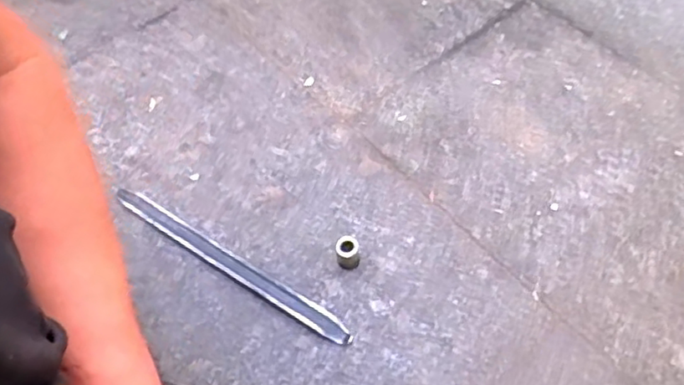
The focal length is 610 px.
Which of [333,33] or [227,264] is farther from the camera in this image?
[333,33]

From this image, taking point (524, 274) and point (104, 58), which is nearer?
point (524, 274)

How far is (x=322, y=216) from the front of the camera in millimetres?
615

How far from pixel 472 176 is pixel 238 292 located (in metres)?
0.262

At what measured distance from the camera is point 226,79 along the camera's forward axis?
73.5 centimetres

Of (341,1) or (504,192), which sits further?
(341,1)

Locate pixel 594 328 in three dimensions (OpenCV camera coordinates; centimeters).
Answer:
(22.0, 11.8, 53.5)

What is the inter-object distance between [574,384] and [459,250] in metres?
0.152

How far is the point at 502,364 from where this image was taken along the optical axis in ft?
1.706

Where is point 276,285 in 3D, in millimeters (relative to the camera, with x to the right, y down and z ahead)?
(-60, 86, 566)

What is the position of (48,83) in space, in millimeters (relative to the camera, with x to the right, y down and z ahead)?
(-168, -62, 351)

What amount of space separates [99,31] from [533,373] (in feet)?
2.174

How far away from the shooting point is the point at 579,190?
618 millimetres

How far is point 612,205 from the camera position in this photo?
60.5 centimetres

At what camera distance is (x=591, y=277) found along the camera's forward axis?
0.562 meters

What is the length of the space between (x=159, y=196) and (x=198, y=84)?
166mm

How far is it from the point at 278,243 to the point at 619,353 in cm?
31.9

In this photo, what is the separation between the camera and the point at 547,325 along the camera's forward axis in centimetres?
53.9

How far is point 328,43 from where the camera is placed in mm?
751

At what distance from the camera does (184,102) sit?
0.717 meters

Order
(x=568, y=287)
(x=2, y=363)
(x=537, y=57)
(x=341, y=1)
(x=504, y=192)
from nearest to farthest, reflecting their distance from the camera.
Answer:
(x=2, y=363) < (x=568, y=287) < (x=504, y=192) < (x=537, y=57) < (x=341, y=1)

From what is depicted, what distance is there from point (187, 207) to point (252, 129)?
0.116 metres

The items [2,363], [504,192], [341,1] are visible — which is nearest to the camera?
[2,363]
